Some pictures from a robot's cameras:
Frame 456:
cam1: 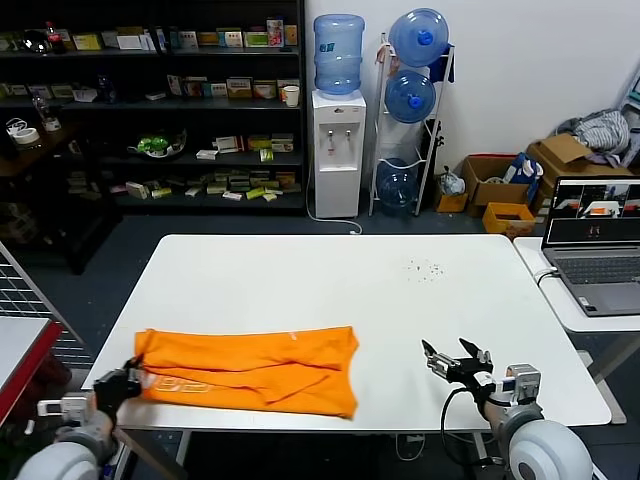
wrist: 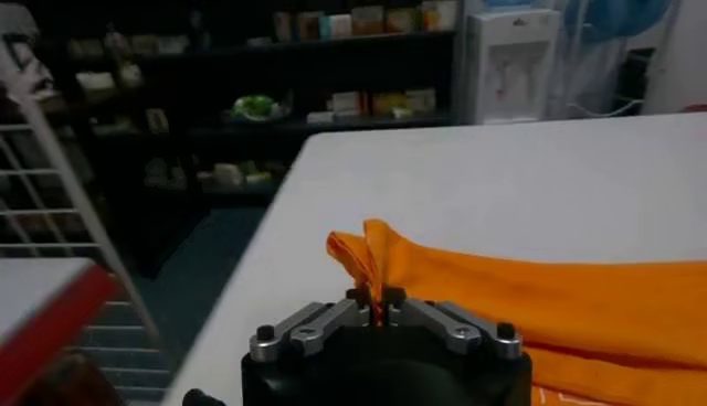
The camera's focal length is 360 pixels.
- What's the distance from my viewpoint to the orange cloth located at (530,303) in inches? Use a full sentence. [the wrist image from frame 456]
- The depth of the orange cloth located at (530,303) is 11 inches.
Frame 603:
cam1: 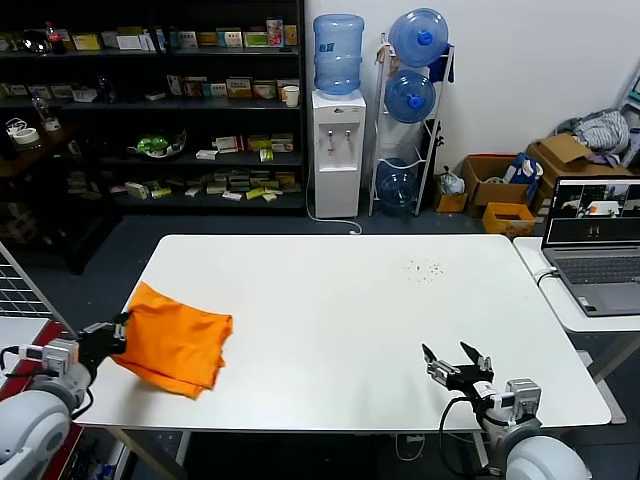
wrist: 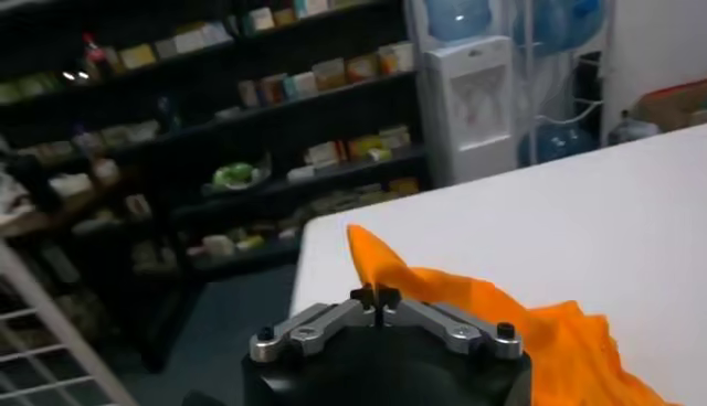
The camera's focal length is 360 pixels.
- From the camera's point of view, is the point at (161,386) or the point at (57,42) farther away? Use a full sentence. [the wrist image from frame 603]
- Between the point at (161,386) and the point at (57,42), the one that lies farther from the camera is the point at (57,42).
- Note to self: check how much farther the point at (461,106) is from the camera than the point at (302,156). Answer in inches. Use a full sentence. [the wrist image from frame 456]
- From the camera, the point at (461,106) is more distant than the point at (302,156) by 46 inches.
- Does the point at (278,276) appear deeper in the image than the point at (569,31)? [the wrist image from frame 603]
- yes
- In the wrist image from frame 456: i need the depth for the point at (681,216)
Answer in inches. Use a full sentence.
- The image puts the point at (681,216) at a depth of 14 inches.
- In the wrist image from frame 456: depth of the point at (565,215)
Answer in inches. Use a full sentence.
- Seen from the camera, the point at (565,215) lies at a depth of 15 inches.
